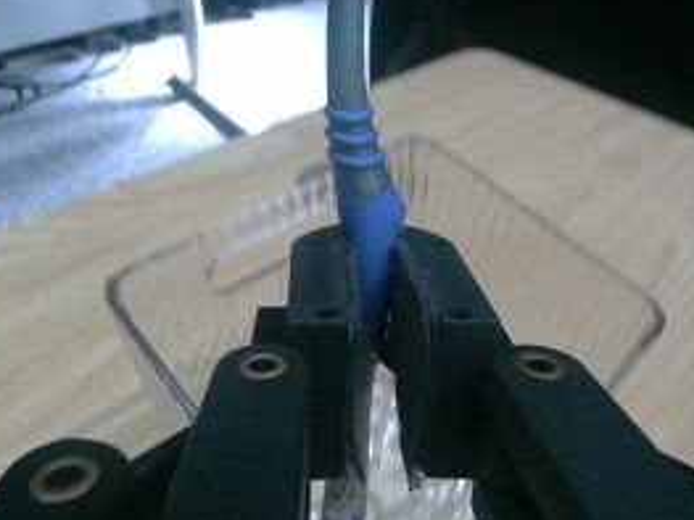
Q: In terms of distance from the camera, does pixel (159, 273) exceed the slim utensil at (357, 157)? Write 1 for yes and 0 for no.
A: 1
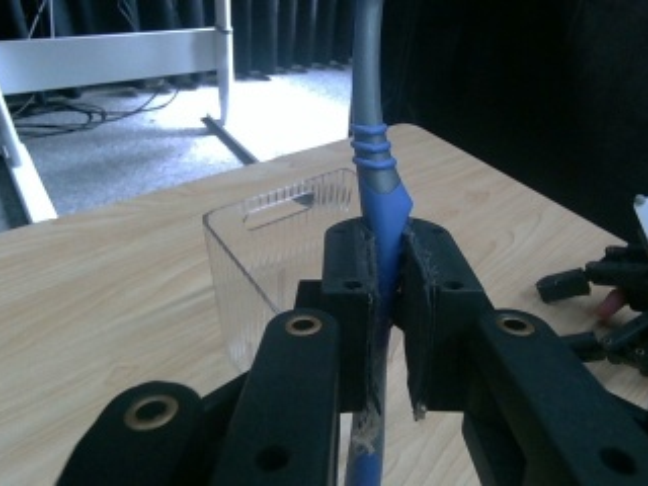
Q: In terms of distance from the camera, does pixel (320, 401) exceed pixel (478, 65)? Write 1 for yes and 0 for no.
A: 0
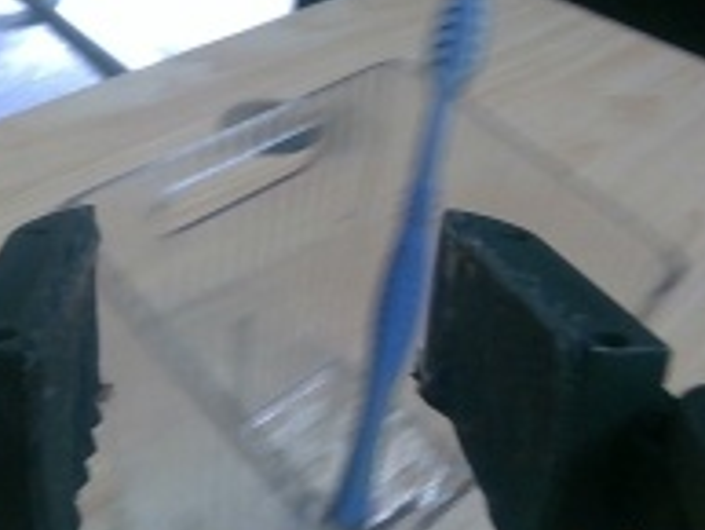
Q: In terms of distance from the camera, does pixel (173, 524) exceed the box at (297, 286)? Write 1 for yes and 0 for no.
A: 0
